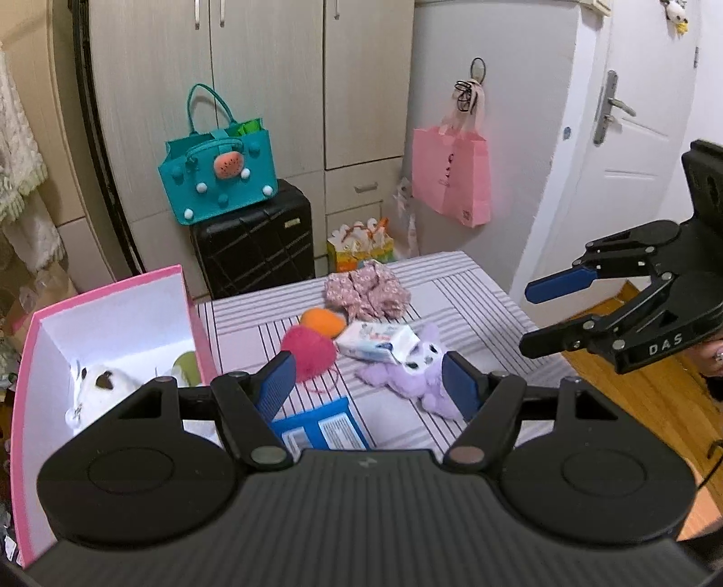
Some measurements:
What's the 3D distance pixel 437,131 to pixel 606,124 in cm? Answer: Around 52.2 cm.
Depth estimate for pixel 416,173, please. Answer in cm. Answer: Around 108.4 cm.
Depth to pixel 424,238, please. Answer in cm. Answer: Around 128.4 cm.
